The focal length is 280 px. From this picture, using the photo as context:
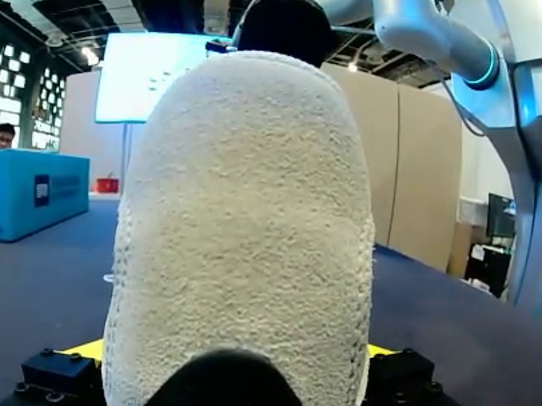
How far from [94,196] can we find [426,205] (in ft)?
9.313

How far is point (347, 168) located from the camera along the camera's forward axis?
70 mm

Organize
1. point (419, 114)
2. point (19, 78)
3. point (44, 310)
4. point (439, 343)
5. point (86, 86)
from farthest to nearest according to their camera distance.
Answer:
point (19, 78) > point (419, 114) > point (86, 86) > point (439, 343) > point (44, 310)

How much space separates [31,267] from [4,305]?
0.099 meters

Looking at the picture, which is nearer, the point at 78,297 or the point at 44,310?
the point at 44,310

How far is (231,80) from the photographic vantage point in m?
0.068

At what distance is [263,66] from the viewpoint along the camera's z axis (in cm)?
7.2

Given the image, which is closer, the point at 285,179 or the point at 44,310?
the point at 285,179

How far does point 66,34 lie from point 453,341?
6.752 metres

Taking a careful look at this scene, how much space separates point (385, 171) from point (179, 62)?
1.869 metres

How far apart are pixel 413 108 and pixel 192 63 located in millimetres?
1986

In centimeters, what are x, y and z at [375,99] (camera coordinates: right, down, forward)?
(95.3, -92.7, 228.9)

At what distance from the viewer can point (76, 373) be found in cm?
5.0

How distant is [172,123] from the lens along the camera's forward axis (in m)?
0.065

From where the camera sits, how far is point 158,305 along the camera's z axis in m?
0.052

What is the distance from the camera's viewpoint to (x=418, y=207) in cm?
247.3

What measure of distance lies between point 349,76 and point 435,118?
100.8 cm

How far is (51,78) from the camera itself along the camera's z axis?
14.562 feet

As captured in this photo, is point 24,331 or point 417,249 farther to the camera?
point 417,249

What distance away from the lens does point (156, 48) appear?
1.527 meters

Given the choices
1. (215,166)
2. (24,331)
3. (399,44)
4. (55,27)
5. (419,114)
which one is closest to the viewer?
(215,166)

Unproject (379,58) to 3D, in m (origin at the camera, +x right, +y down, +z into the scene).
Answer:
(2.143, -2.762, 4.603)

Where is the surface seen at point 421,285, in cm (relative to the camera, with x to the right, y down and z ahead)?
(19.0, 9.5, 30.5)
